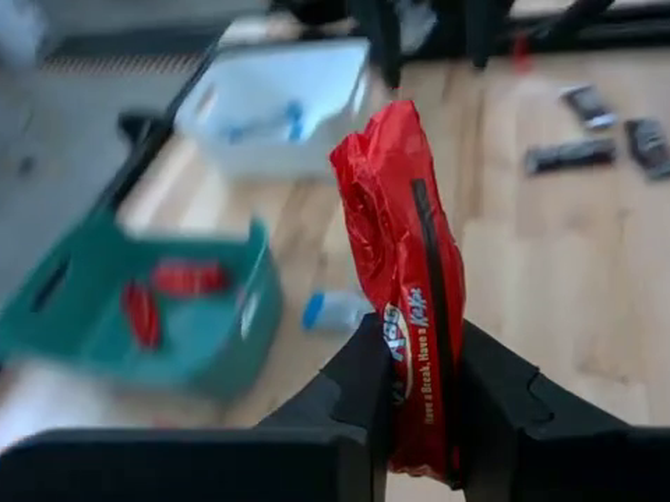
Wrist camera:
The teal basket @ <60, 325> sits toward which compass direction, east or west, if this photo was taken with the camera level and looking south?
East.
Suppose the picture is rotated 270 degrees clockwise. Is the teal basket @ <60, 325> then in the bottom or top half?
Bottom.
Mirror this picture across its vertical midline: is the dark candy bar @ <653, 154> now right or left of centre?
Left.
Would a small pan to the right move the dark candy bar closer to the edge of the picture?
No.
